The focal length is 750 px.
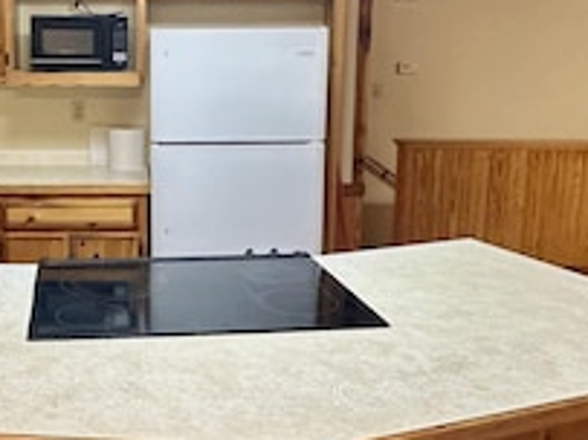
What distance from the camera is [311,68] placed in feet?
11.6

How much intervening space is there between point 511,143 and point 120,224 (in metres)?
3.01

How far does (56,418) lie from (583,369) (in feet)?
3.24

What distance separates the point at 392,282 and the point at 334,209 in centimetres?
200

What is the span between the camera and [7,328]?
1532 mm

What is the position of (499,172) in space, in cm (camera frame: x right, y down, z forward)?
(131, -34, 544)

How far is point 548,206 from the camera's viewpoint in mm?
5572

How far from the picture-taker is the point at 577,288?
2096 mm

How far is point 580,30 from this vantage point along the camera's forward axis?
22.5 feet

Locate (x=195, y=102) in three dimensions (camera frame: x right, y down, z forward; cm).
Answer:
(-47, -54, 342)

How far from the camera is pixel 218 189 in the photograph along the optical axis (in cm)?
355

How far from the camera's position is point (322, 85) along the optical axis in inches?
141

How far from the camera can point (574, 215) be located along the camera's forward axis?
5.62m

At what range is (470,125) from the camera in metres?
6.84

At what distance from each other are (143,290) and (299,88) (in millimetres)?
1896

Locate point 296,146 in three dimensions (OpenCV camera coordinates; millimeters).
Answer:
(-17, -354, 3592)

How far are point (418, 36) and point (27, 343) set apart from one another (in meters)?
5.61
